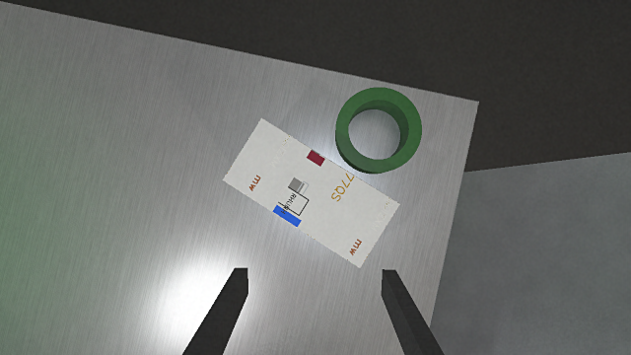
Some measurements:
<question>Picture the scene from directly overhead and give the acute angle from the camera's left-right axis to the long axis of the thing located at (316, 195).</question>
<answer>Around 32 degrees.</answer>
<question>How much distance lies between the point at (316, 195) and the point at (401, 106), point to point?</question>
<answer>Around 15.8 centimetres.</answer>
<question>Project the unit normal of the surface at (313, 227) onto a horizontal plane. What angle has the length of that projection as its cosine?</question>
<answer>Around 90 degrees.</answer>
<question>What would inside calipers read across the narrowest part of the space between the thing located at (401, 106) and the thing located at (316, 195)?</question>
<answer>Around 1.3 centimetres.</answer>
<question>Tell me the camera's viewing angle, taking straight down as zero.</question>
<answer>Around 3 degrees.</answer>
